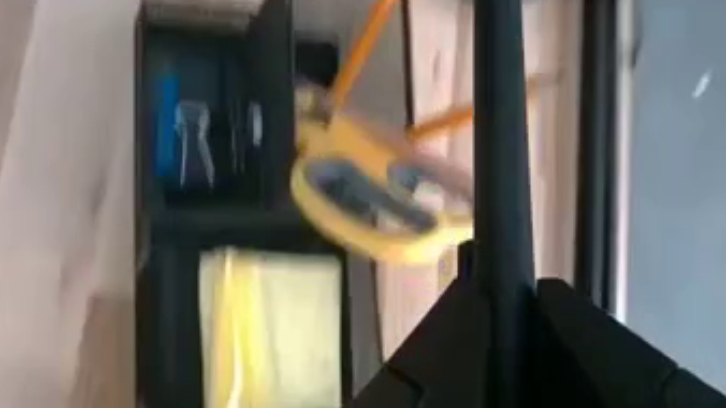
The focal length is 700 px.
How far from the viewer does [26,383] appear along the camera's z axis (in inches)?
12.56

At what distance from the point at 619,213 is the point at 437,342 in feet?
1.293

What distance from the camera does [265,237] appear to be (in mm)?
343

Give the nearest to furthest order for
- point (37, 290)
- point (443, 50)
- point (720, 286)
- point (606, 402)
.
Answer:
point (606, 402) < point (37, 290) < point (443, 50) < point (720, 286)

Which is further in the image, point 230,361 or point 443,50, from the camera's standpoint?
point 443,50

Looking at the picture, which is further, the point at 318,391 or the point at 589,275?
the point at 589,275

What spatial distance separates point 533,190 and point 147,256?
9.00 inches

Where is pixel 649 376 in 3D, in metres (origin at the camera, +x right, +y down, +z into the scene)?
(0.030, 0.018, 0.069)

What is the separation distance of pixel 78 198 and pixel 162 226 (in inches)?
1.56

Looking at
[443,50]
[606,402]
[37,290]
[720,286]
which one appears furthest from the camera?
[720,286]

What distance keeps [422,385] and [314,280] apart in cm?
28.1

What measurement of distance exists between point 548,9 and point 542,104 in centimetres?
6.8

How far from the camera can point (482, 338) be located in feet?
0.270

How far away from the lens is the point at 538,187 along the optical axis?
1.417 feet

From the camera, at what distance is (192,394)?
336 mm

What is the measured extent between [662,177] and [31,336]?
1.650m

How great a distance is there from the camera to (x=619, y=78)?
455mm

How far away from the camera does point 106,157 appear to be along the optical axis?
34.3 cm

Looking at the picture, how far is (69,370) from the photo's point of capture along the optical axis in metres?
0.326

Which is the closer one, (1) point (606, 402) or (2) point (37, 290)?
(1) point (606, 402)

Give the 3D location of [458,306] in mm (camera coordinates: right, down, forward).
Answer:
(13, 14, 93)

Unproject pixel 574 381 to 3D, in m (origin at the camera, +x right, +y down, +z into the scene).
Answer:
(0.023, 0.020, 0.075)

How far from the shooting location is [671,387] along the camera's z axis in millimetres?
67
